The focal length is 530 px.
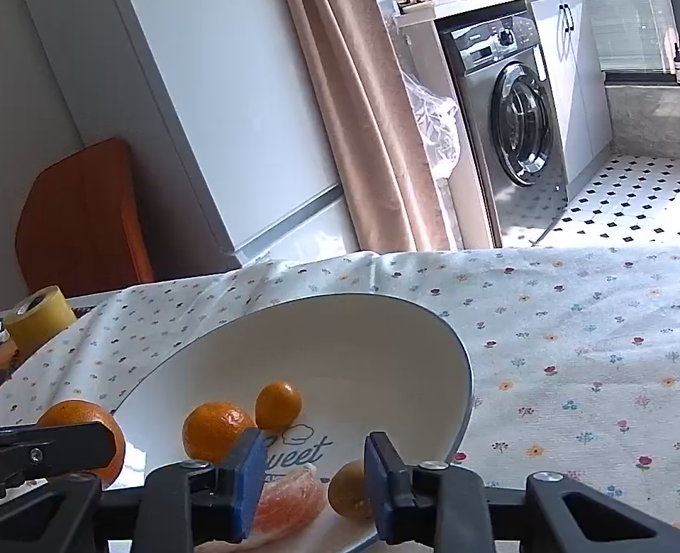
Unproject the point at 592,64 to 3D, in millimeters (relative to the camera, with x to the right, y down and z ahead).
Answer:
(1193, -1012, 2153)

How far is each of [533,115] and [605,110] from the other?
2.754 feet

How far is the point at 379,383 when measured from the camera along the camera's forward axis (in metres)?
0.286

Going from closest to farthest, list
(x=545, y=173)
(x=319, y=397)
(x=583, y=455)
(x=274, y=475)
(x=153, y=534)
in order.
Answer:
(x=153, y=534) → (x=583, y=455) → (x=274, y=475) → (x=319, y=397) → (x=545, y=173)

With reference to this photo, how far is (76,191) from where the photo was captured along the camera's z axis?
3.678 ft

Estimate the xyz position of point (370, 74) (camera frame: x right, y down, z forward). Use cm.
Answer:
(7.4, -47.0, 116.4)

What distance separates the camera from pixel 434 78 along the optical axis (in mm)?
1450

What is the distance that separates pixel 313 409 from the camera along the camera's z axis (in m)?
0.293

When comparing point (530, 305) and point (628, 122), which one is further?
point (628, 122)

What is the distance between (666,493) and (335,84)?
1.108 m

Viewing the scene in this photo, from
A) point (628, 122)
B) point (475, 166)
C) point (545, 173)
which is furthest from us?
point (628, 122)

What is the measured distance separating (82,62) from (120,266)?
504mm

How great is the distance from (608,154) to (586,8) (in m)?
0.736

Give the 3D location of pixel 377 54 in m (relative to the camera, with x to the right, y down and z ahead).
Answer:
(0.091, -0.519, 1.158)

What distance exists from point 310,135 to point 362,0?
1.148ft

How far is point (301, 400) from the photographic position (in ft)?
0.945

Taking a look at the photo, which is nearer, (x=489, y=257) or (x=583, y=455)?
(x=583, y=455)

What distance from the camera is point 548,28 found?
1826 millimetres

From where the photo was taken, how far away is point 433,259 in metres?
0.417

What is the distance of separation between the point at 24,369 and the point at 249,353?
28.8cm

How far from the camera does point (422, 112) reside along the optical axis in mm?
1366

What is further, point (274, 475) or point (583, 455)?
point (274, 475)

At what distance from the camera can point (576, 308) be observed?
309 mm
